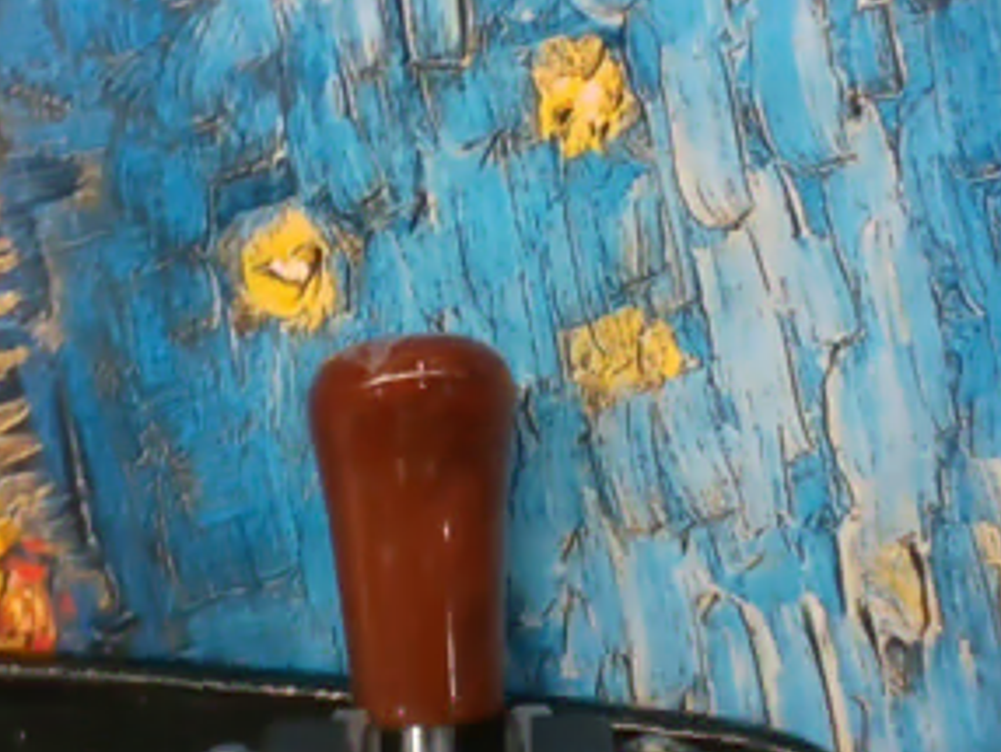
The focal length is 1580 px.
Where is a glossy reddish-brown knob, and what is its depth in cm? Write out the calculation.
Pixel: (411, 403)
Opposite edges: (411, 337), (411, 725)
Size in pixels = 725 − 337 = 388 px
Physical size ≈ 7.3 cm
Distance from the camera = focal length × physical size ÷ size in pixels = 1580 × 7.3 ÷ 388 = 29.7 cm
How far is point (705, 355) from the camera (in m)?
0.33
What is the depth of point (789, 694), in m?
0.33
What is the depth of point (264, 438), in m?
0.34
